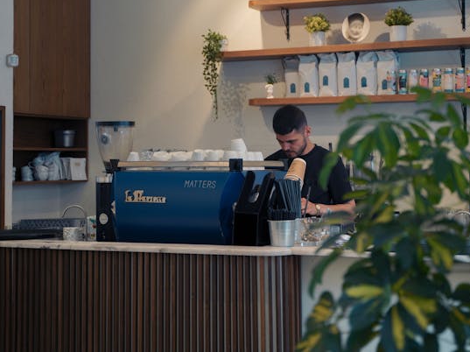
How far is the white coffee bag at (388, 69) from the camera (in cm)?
539.5
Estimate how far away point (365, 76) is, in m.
5.449
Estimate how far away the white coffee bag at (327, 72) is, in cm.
555.5
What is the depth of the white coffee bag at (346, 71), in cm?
549.6
